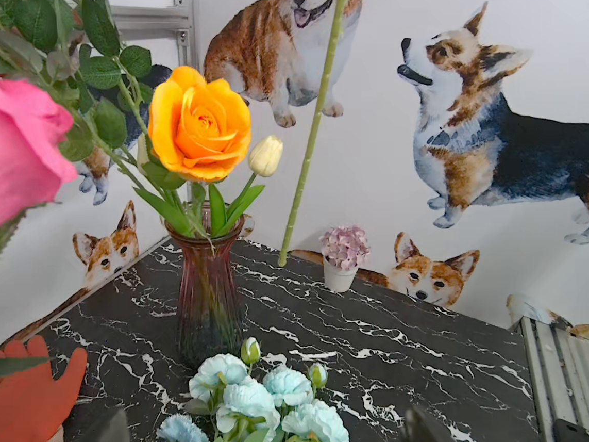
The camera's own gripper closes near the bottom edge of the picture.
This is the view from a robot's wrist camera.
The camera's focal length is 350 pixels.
closest to claw, the pale blue frilly bloom at pixel (314,421) or the vase at pixel (207,316) - the pale blue frilly bloom
the orange rose left or right of hand - left
Wrist image vertical direction from the tool axis for the orange rose - up
the orange rose forward distance from tips along the gripper's pointing direction - 7.5 in
